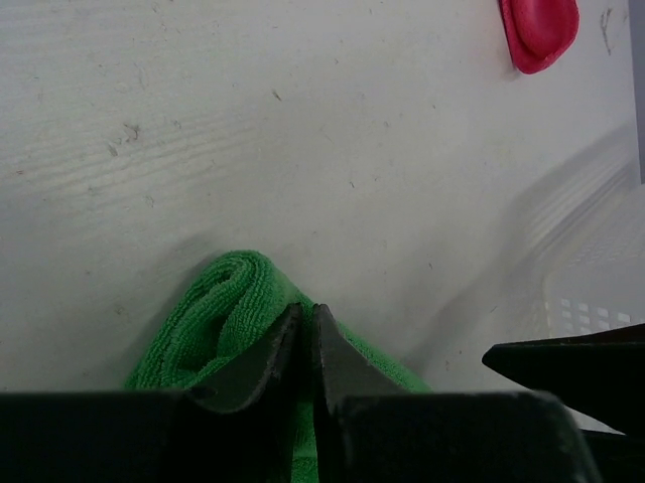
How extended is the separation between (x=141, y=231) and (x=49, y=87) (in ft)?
0.16

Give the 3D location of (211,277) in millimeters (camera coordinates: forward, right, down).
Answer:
(139, -42, 11)

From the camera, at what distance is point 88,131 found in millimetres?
119

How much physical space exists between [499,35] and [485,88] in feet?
0.15

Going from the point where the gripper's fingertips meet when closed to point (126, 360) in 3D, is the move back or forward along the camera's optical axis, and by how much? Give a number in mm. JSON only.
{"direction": "back", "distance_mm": 20}

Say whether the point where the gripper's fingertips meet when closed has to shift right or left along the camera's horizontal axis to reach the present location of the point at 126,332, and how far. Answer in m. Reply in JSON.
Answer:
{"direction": "left", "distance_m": 0.058}

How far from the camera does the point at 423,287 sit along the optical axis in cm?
22.6

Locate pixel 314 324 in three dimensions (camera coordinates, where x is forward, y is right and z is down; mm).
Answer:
(118, -4, 24)

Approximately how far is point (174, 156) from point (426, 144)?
0.471 ft

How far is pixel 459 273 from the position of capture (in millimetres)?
249

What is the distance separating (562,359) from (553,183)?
0.716 ft

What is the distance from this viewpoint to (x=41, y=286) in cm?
11.3

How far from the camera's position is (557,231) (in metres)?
0.35

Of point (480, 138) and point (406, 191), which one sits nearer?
point (406, 191)

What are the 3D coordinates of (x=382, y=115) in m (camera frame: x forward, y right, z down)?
(0.201, 0.027, -0.067)

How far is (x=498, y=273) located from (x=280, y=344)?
0.23m

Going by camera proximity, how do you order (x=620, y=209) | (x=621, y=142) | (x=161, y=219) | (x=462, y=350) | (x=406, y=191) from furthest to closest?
(x=621, y=142)
(x=620, y=209)
(x=462, y=350)
(x=406, y=191)
(x=161, y=219)

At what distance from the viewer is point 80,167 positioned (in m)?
0.12

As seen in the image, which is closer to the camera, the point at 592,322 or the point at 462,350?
the point at 462,350

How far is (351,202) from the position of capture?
0.620 feet

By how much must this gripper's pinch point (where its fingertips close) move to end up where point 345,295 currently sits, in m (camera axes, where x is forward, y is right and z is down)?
(0.040, 0.016, 0.000)

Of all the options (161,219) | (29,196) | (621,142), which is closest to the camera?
(29,196)

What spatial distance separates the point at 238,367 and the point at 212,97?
10.2 centimetres

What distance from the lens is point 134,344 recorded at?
0.424ft

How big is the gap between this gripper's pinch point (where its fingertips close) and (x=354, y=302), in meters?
0.05

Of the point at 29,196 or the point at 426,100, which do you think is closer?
the point at 29,196

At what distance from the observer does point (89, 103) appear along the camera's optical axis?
11.9 cm
